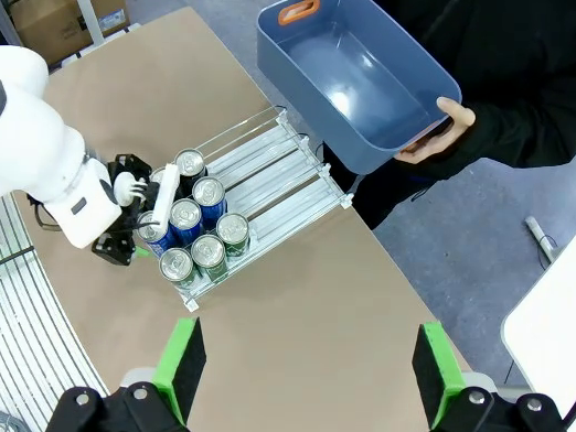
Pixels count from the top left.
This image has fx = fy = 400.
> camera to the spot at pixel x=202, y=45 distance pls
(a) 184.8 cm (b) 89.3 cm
b
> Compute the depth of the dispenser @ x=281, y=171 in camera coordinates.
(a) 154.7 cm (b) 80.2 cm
b
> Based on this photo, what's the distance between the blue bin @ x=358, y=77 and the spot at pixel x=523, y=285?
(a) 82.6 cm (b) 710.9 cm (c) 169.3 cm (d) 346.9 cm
c
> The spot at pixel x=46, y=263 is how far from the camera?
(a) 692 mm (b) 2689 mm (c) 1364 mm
a
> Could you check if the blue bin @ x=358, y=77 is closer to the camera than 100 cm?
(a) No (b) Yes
b
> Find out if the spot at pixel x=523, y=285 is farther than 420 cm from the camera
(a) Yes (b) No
b
